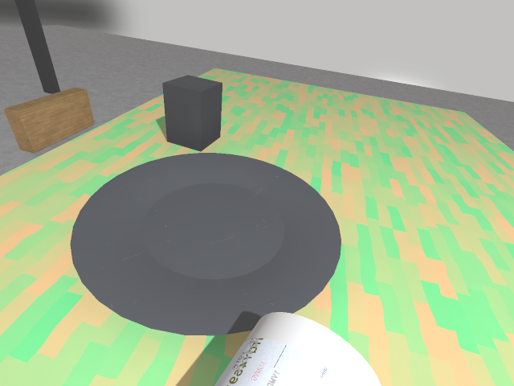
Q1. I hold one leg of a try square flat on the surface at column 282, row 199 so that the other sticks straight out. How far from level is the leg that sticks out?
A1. 70°

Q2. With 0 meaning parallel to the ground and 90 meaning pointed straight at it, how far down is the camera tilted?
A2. 35°

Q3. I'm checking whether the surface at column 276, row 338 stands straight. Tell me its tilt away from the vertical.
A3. 58°

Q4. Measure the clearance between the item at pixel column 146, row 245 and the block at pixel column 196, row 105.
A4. 1.3 inches

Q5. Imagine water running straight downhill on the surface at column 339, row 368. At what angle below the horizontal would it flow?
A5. 14°

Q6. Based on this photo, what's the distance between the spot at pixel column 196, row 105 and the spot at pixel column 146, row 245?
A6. 7.2 inches

